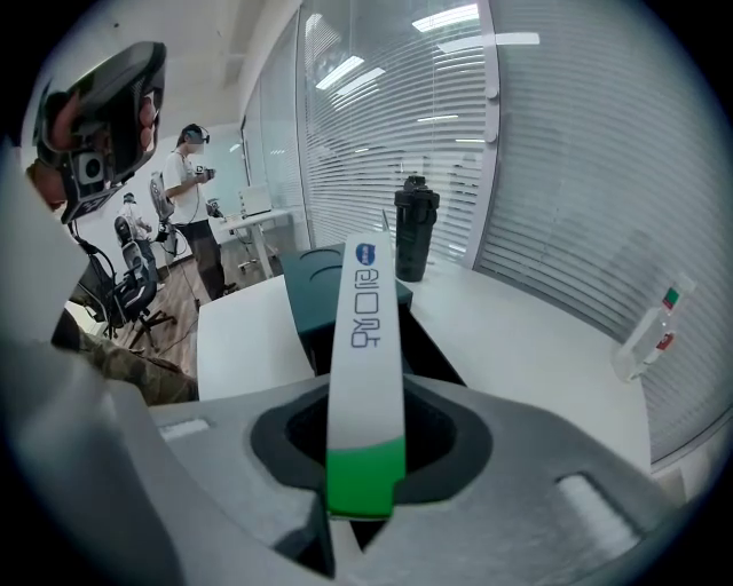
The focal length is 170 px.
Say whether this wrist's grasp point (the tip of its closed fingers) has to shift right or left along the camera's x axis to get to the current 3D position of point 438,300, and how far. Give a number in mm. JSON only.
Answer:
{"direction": "right", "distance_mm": 145}

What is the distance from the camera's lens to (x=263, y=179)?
1.788m

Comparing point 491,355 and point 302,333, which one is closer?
point 302,333

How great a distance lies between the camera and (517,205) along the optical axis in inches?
11.59

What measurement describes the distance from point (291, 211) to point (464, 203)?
1.438 meters

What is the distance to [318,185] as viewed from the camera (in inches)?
36.07

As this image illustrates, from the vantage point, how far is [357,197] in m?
0.707

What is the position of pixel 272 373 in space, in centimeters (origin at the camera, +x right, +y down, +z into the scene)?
(-12.6, 11.2, 19.7)

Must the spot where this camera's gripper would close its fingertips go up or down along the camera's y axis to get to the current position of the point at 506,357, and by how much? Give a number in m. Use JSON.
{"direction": "down", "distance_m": 0.050}

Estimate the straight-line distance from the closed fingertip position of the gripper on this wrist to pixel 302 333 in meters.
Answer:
0.086

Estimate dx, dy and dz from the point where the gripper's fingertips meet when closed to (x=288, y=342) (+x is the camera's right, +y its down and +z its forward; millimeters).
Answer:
(-114, 29, 135)

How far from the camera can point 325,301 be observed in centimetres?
21.3

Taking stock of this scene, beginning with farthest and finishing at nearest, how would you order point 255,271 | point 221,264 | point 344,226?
1. point 255,271
2. point 221,264
3. point 344,226

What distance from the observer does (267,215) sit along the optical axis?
1.399 metres

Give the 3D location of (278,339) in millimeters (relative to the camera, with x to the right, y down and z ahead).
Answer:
(-139, 80, 247)

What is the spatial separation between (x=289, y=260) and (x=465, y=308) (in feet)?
1.156

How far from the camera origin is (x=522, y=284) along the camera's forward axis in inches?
13.45

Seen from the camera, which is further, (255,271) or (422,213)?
(255,271)

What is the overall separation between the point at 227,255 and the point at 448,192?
373.3cm

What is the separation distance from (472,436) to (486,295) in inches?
14.25

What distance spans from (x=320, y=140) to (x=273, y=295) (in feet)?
2.944

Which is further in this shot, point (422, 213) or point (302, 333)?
point (422, 213)

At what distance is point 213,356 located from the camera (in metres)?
0.206

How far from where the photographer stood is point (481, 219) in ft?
1.185

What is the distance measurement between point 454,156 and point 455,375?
498mm

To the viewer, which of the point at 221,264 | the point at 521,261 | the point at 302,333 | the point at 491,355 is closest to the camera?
the point at 302,333

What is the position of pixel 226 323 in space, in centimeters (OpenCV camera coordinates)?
(-26.5, 6.6, 26.7)
